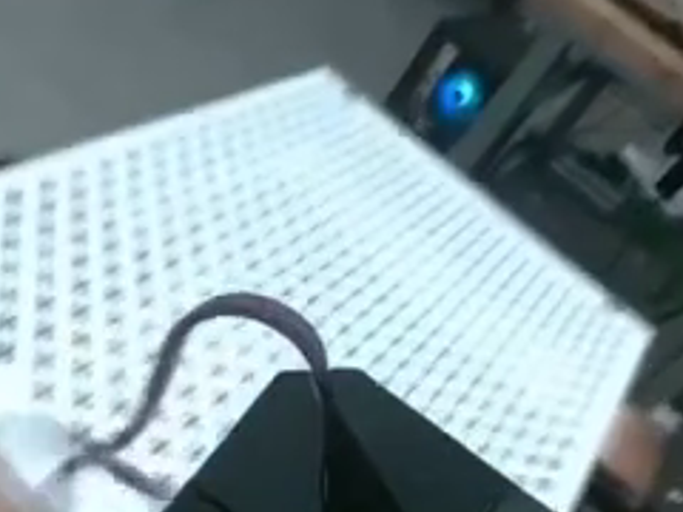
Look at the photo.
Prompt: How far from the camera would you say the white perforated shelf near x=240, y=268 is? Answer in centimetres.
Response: 33.6 centimetres from the camera.

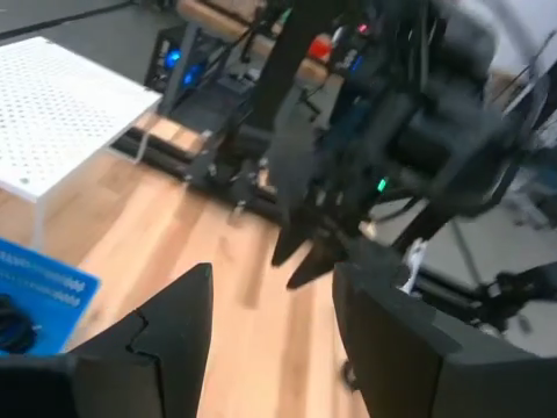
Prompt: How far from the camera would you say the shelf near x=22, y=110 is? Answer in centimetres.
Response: 42.2 centimetres from the camera.

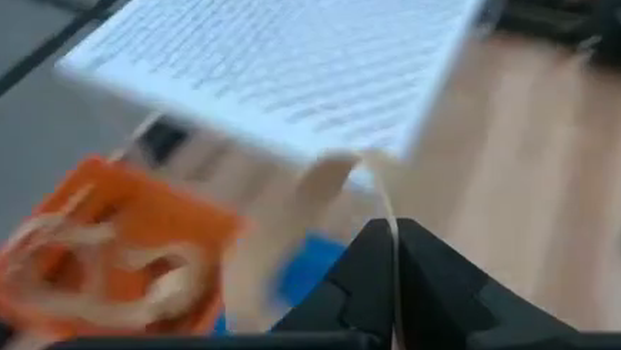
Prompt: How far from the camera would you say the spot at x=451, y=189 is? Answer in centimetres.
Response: 37.4 centimetres from the camera.

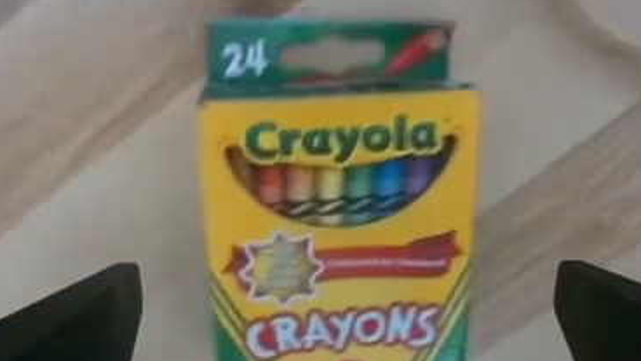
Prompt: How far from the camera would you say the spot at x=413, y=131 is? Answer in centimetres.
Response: 14.0 centimetres from the camera.

